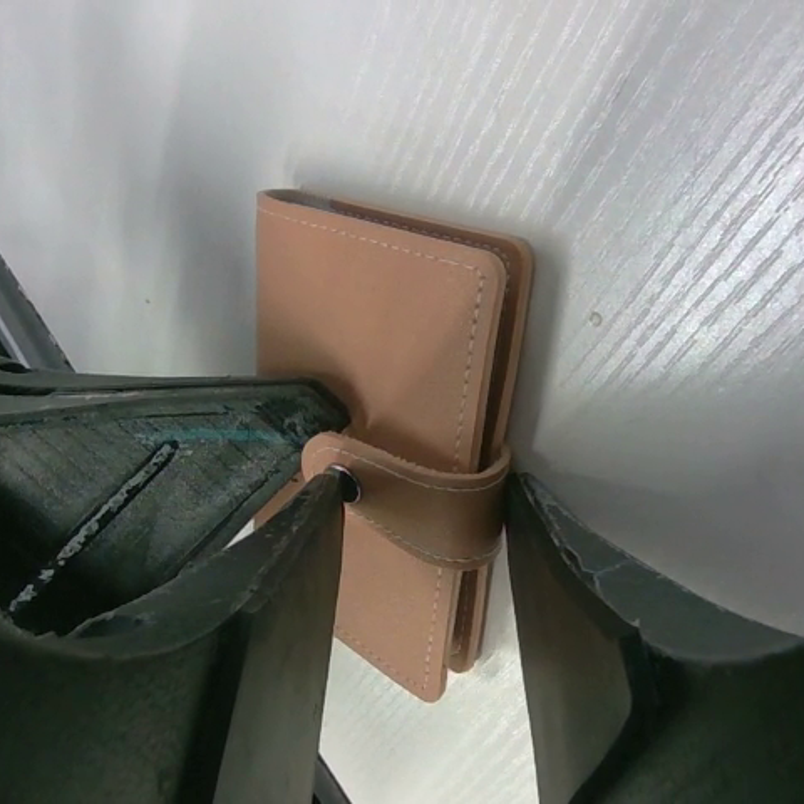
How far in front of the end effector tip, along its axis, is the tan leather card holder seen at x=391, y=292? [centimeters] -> 2.6
